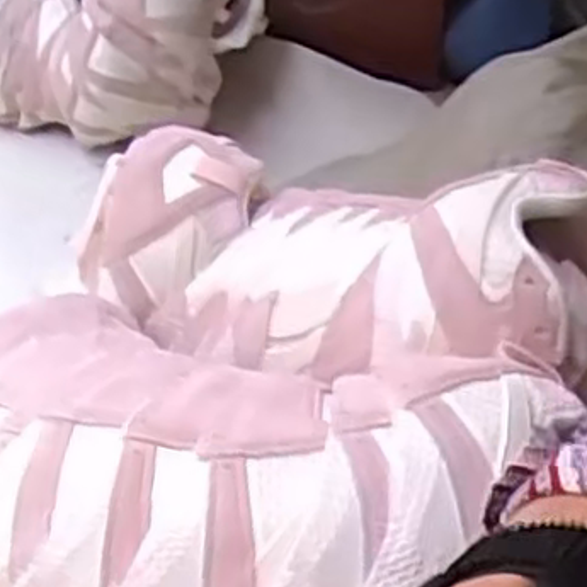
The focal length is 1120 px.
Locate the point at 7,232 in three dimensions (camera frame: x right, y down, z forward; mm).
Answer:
(-341, -73, 1317)

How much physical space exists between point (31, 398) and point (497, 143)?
360mm

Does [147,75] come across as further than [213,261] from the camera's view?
Yes

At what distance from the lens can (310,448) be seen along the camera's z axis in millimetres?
412

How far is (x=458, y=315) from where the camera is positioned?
0.49m

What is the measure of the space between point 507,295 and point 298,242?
135 mm

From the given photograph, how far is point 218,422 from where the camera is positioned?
421 mm

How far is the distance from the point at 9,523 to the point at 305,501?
0.415 ft

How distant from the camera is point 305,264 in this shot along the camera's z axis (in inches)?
22.36

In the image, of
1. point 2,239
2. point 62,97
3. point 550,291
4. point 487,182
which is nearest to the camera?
point 550,291

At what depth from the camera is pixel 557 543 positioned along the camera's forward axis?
24.3 centimetres

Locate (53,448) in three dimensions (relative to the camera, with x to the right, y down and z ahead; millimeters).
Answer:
(-96, 62, 440)

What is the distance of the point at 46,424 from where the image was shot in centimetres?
44.6

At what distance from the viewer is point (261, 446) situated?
1.344ft

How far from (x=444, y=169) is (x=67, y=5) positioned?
3.126 ft

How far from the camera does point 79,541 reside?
1.373ft

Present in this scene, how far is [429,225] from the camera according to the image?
52.0cm

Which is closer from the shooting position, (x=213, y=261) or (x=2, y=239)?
(x=213, y=261)

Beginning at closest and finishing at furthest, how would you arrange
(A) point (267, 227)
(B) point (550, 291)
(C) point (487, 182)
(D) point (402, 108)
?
(B) point (550, 291) < (C) point (487, 182) < (A) point (267, 227) < (D) point (402, 108)

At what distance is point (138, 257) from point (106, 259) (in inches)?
0.72

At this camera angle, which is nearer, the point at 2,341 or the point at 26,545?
the point at 26,545

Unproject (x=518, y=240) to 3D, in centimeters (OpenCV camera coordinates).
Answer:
(9.6, -2.3, 49.0)

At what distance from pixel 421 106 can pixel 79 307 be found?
1.12 meters
